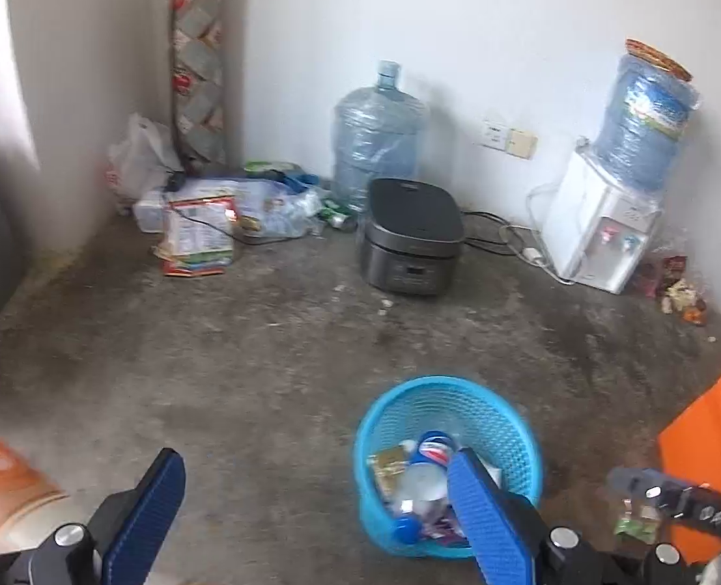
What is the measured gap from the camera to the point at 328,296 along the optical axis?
3.138 feet

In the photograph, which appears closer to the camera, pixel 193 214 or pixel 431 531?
pixel 431 531

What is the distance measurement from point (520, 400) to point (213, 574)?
0.698 metres

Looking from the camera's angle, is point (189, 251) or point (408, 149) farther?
point (408, 149)

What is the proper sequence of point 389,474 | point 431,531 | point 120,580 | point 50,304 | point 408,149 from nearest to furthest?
1. point 120,580
2. point 431,531
3. point 389,474
4. point 50,304
5. point 408,149

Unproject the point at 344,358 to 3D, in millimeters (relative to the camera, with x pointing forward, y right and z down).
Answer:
(825, -33, 137)

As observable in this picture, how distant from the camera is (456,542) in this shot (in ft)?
1.335

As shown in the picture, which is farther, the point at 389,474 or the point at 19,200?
the point at 19,200

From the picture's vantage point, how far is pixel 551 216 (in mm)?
1262

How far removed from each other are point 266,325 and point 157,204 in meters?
0.503

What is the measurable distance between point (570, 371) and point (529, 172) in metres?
0.687

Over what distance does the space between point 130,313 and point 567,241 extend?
1.263m

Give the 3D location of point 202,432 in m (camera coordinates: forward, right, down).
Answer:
(0.650, -0.284, 0.248)

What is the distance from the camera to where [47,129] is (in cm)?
75.1

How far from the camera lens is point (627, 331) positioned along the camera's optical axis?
106.5 centimetres

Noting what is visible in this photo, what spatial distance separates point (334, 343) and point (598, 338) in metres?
0.764

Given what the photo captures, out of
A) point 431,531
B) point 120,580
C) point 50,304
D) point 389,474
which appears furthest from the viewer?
point 50,304

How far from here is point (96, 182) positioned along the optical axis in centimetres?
99.3

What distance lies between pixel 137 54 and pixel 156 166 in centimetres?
42.9

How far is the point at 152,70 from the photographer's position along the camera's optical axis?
1083 mm

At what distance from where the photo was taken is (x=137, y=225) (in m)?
1.089

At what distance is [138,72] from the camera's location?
3.400ft

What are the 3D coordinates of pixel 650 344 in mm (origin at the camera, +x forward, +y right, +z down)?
(1048, 949, 122)
